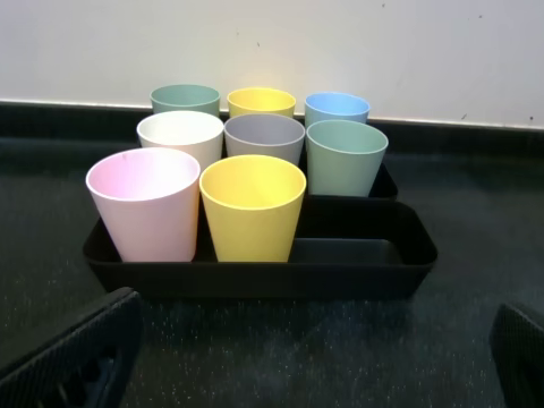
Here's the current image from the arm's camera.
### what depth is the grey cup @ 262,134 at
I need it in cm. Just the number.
36.5

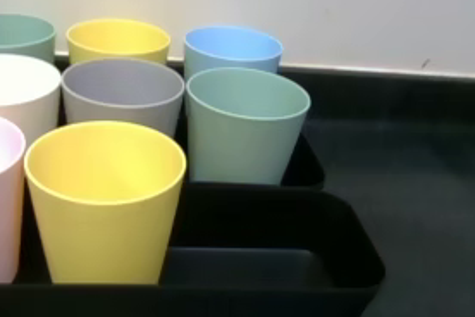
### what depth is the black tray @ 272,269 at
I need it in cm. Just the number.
33.5

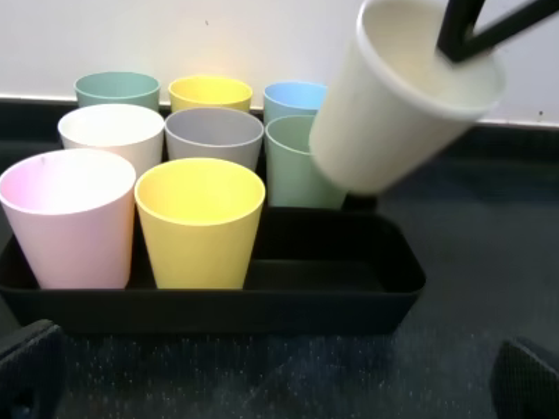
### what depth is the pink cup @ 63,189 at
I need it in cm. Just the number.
28.5

